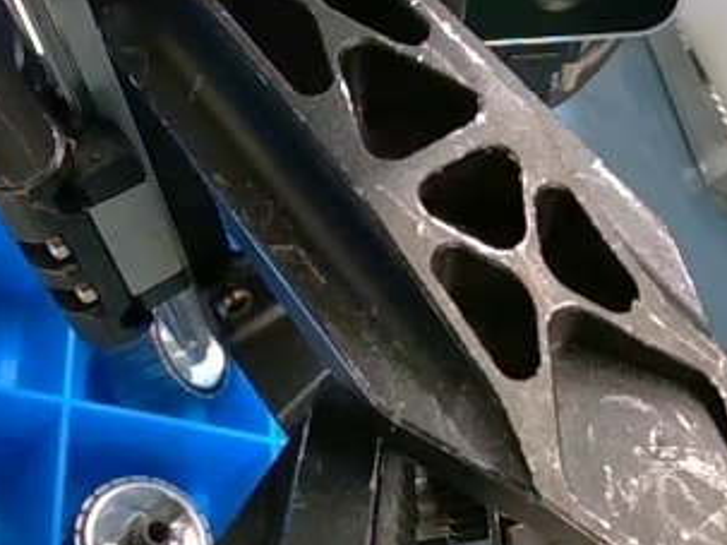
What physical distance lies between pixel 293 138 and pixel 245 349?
5.8 centimetres

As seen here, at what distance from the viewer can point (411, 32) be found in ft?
0.27

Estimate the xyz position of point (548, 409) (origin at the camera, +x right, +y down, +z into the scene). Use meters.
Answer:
(0.013, 0.010, 0.066)

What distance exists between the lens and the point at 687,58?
27.67 inches

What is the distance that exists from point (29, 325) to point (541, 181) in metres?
0.21

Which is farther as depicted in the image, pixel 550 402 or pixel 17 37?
pixel 17 37

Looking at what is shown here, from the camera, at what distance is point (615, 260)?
70 millimetres

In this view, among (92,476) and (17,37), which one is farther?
(92,476)

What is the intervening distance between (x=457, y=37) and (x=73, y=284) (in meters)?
0.06

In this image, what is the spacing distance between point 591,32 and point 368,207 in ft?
0.29

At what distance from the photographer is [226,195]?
3.26 inches

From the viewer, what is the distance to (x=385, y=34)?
8.4 centimetres

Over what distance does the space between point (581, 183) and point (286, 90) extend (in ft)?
0.08

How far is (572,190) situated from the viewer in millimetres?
72

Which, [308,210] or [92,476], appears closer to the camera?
[308,210]

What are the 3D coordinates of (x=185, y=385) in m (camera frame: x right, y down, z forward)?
(-0.048, 0.031, 0.264)

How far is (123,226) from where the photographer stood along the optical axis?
111 mm

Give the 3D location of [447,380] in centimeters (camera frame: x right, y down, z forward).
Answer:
(0.6, 0.8, 6.9)

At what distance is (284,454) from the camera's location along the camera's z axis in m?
0.07

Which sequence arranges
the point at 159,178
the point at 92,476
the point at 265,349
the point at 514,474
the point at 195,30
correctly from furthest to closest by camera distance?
the point at 92,476, the point at 265,349, the point at 159,178, the point at 195,30, the point at 514,474

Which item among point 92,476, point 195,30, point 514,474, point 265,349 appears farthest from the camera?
point 92,476

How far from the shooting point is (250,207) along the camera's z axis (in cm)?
8.1
